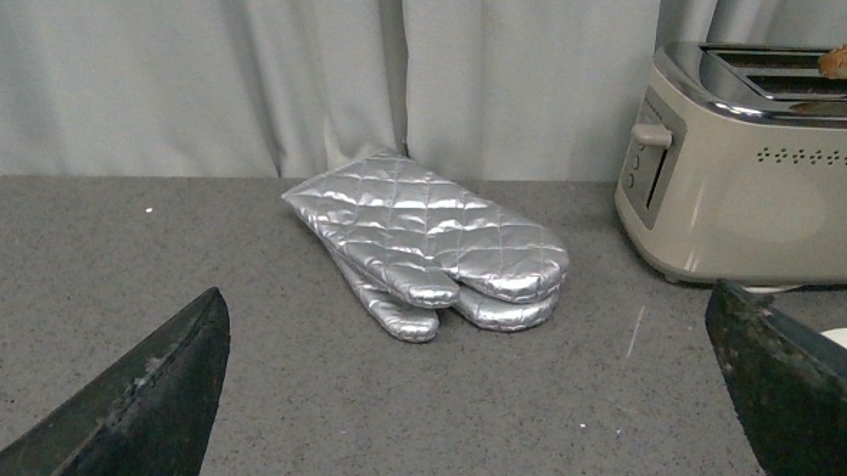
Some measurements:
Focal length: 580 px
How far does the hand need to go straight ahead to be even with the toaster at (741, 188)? 0.321 m
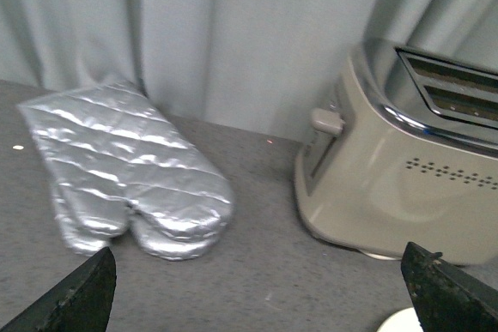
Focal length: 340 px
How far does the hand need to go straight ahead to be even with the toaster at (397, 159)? 0.187 m
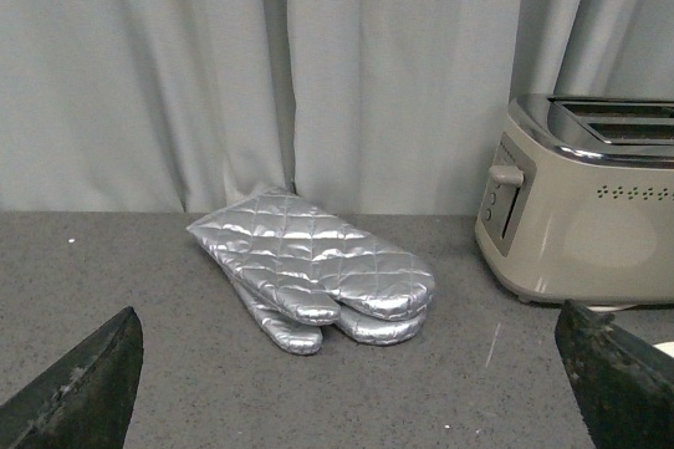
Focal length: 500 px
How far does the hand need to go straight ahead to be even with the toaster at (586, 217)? 0.322 m
